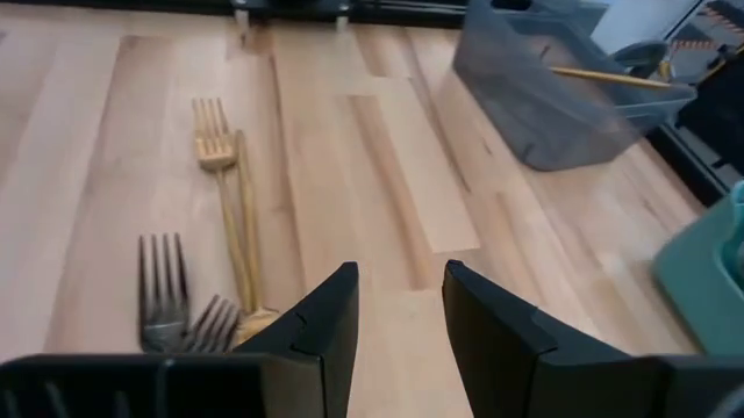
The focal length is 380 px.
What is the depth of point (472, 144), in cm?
35.0
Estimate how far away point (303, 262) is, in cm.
25.0
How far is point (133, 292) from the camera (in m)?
0.218
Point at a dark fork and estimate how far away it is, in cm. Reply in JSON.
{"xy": [164, 308], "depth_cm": 21.4}
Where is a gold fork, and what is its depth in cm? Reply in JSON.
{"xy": [215, 144], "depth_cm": 28.3}
